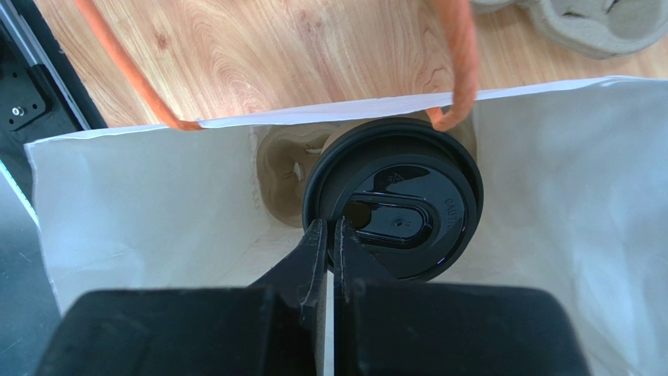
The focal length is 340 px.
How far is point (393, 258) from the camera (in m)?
0.160
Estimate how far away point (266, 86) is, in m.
0.370
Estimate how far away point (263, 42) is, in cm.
35.9
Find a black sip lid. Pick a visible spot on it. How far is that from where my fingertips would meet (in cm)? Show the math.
Where the fingertips would meet: at (328, 225), depth ≈ 14.9 cm
Black sip lid: at (395, 180), depth ≈ 14.8 cm
Ahead = object depth − fingertip depth = 14.8 − 14.9 = -0.1 cm
Right of the fingertips ≈ 2.9 cm
Down from the fingertips ≈ -2.0 cm
Total distance = √(ahead² + right² + down²) = √((-0.1)² + 2.9² + (-2.0)²) = 3.5 cm
